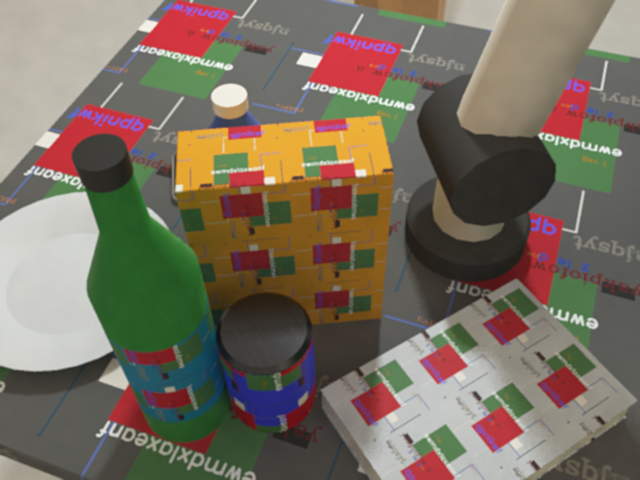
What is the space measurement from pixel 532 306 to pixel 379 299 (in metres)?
0.14

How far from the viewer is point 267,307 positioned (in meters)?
0.55

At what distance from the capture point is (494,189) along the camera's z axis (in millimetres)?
605

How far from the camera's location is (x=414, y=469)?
21.52 inches

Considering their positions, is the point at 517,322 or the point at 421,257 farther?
the point at 421,257

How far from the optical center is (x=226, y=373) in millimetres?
550

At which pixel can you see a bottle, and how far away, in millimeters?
(150, 300), 447 millimeters

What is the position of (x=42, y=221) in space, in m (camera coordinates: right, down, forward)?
(-0.292, -0.019, 0.742)

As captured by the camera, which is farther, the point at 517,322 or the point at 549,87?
the point at 517,322

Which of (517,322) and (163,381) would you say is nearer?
(163,381)

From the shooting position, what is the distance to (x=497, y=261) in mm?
673

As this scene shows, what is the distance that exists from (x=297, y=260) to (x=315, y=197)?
77 mm

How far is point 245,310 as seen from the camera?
0.55 meters

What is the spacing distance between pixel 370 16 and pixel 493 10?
5.114ft

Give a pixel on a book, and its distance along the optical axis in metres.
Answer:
[477, 397], 0.584 metres

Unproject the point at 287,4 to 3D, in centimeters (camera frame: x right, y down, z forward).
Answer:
(-4.7, -33.8, 101.3)

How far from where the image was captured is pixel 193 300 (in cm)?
47.2

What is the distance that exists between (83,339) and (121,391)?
0.211 feet

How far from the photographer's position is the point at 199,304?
48.4cm
